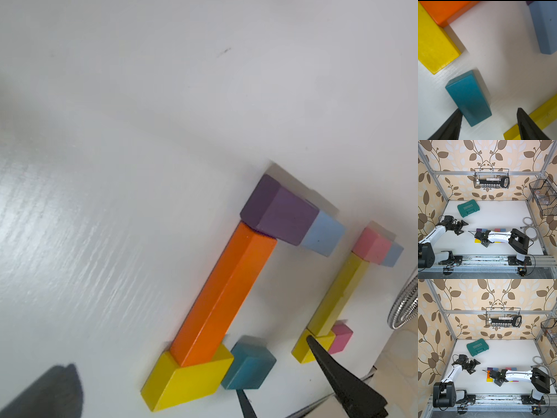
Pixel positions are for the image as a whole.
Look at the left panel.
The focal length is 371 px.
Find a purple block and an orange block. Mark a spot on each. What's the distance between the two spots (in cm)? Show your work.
Purple block: at (279, 207), depth ≈ 22.3 cm
Orange block: at (224, 294), depth ≈ 22.6 cm
Difference in the image plane ≈ 6.0 cm
Depth difference = 22.6 − 22.3 = 0.3 cm
Total distance = √(difference in the image plane² + depth difference²) = √(6.0² + 0.3²) = 6.0 cm
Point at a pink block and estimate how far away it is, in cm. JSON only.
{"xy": [370, 241], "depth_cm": 37.6}
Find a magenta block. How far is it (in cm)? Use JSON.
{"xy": [341, 336], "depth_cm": 44.3}
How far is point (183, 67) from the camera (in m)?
0.153
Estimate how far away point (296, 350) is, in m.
0.385
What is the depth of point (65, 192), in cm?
14.1
